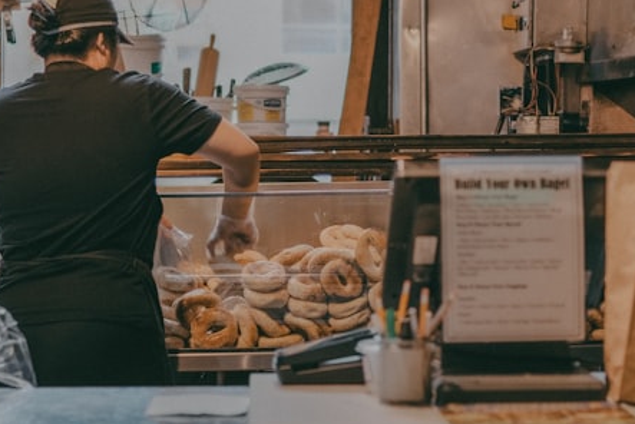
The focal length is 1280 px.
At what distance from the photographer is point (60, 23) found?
3027mm

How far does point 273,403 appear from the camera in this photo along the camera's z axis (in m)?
1.97

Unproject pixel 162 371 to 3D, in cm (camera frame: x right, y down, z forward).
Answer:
(-37, 38, 305)

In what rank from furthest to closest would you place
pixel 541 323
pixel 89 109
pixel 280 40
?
pixel 280 40, pixel 89 109, pixel 541 323

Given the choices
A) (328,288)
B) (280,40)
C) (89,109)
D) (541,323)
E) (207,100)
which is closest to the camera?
(541,323)

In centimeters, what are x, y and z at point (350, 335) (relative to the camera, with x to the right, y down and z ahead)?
(6, 21, 221)

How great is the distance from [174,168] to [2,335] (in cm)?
146

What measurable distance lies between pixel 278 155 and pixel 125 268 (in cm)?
73

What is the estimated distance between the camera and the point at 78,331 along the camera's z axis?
2923mm

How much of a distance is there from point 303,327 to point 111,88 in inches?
34.5

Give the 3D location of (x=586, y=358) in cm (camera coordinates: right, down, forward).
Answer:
(70, 38, 329)

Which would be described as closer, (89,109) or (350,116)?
(89,109)

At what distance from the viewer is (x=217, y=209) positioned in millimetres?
3621

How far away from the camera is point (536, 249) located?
1.95 m

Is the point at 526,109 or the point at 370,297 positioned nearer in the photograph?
the point at 370,297

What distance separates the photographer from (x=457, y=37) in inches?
250

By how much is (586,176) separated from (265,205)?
1.67m

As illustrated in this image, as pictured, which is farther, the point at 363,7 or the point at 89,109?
the point at 363,7

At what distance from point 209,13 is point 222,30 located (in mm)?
114

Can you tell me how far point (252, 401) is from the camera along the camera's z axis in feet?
6.46

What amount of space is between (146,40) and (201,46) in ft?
4.82

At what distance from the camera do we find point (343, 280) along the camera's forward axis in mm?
3512

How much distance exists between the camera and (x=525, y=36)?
243 inches
